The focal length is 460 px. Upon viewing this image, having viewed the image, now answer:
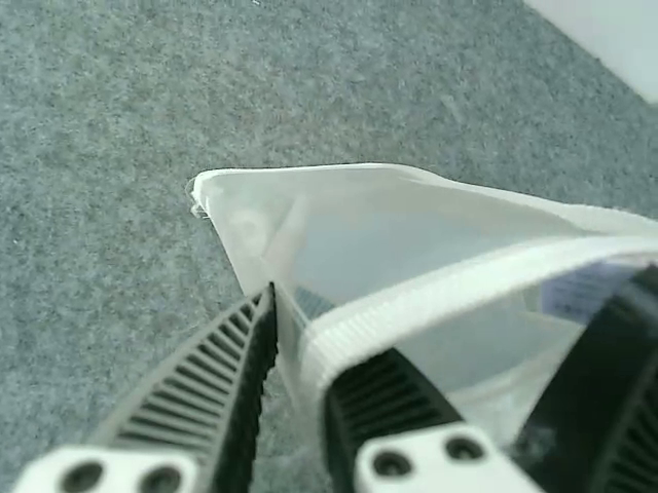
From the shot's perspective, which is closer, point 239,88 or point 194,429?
point 194,429

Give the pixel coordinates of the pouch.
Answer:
(411,236)

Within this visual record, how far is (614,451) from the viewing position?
84 mm

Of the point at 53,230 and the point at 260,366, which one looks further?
the point at 53,230

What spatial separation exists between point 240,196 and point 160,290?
7.0 centimetres

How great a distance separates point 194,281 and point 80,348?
0.07 meters

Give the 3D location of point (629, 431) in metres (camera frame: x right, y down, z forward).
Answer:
(0.056, 0.034, 0.086)

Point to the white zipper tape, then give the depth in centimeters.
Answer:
(442, 293), 11.0 centimeters

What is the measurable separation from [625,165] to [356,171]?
26.1 centimetres

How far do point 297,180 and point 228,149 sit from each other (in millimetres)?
53

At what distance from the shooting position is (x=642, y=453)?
0.280ft

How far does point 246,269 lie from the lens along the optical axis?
258mm

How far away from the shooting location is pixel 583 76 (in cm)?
40.3

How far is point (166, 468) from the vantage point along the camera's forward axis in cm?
7.0

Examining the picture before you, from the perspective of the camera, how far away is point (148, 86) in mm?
287

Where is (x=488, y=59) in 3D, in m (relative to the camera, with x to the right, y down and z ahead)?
(0.130, -0.155, 0.377)

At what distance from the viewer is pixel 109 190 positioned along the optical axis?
267mm

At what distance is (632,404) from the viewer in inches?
3.55

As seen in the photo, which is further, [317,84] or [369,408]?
[317,84]
